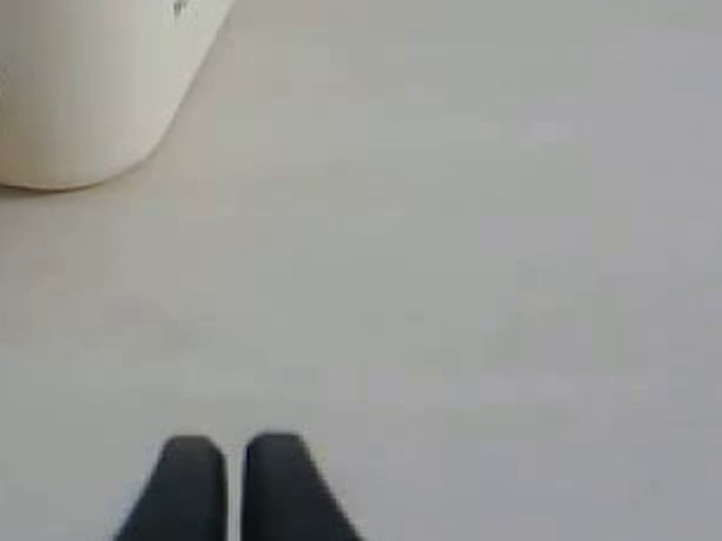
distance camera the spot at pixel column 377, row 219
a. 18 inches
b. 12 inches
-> a
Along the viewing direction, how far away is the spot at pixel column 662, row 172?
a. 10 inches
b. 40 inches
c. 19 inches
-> c
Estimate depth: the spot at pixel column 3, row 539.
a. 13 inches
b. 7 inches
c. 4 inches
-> a
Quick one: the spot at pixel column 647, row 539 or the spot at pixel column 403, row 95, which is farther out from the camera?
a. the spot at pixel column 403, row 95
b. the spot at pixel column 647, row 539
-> a
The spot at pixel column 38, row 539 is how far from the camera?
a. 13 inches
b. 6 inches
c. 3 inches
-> a
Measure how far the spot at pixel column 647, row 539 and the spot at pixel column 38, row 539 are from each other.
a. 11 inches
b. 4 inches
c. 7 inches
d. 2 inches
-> c
